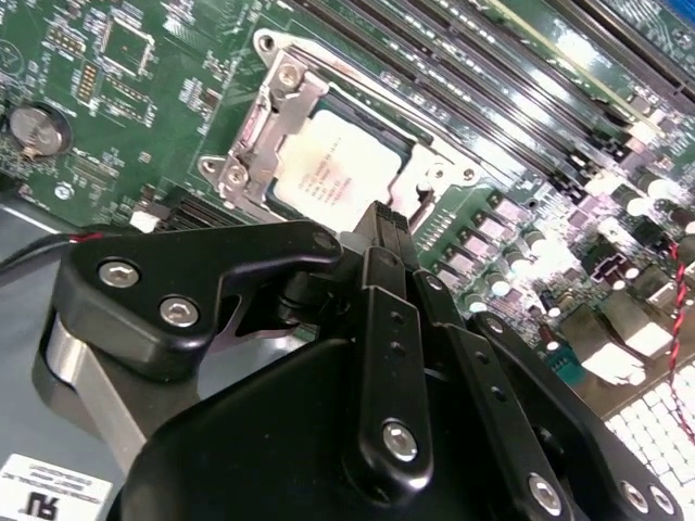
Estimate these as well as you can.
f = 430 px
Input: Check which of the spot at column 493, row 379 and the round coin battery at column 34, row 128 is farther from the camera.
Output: The round coin battery at column 34, row 128 is farther.
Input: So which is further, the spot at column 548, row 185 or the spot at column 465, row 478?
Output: It's the spot at column 548, row 185.
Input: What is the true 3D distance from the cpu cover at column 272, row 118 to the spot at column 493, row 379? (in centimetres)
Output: About 12.5 centimetres apart.
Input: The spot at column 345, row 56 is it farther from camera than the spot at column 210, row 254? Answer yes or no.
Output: Yes
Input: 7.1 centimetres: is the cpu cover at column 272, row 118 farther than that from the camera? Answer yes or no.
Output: Yes
